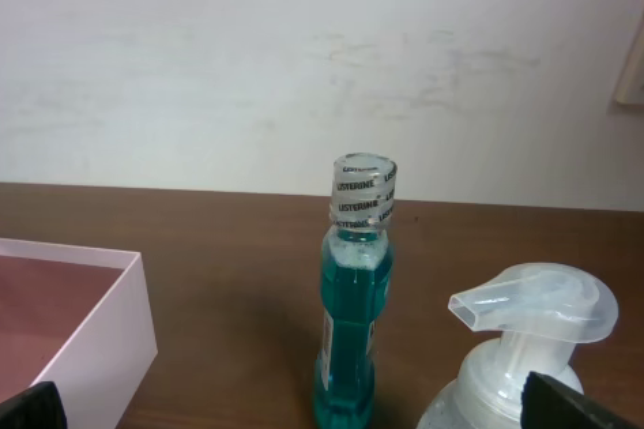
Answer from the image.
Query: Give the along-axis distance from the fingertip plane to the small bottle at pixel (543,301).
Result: Around 4.7 cm
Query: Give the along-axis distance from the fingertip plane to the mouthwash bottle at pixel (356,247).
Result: Around 12.5 cm
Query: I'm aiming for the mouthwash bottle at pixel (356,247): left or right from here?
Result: Right
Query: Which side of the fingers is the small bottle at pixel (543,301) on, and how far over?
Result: Right 8.5 cm
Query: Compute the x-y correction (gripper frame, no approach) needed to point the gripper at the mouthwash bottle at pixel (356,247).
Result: Right 3.9 cm; down 2.0 cm
